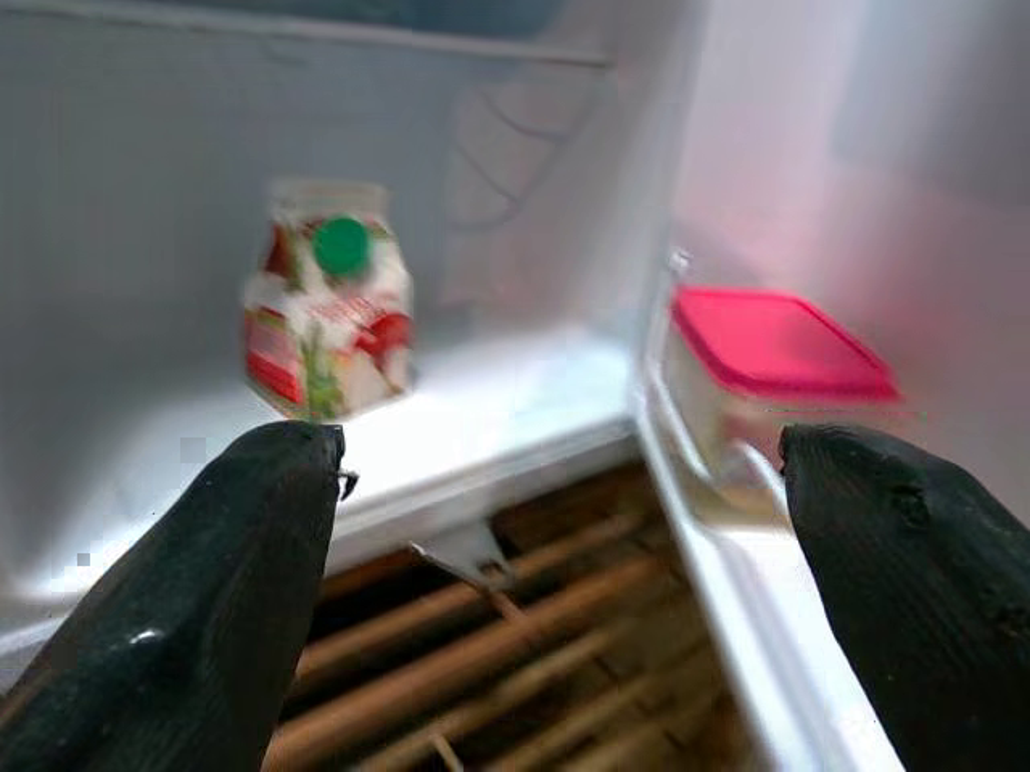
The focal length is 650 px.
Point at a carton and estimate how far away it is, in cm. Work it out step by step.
Position in the image: (330, 298)
Endpoints: (243, 301), (411, 301)
Size in pixels = 411 − 243 = 168 px
Real size ≈ 8.5 cm
Depth = focal length × real size / size in pixels = 650 × 8.5 / 168 = 32.9 cm
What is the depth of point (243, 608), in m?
0.064
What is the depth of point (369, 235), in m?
0.323
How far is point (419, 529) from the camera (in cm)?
31.8
